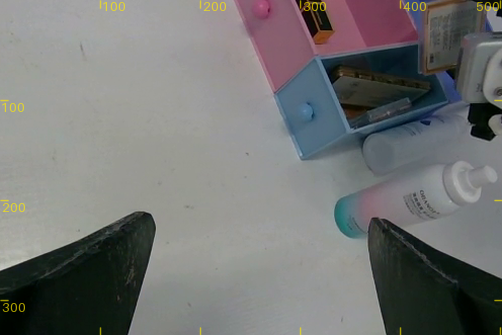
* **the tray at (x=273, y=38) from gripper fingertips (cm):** 28.1
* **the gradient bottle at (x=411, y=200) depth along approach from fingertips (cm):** 11.0
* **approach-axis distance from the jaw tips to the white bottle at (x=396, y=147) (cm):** 20.9
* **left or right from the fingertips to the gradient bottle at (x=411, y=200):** right
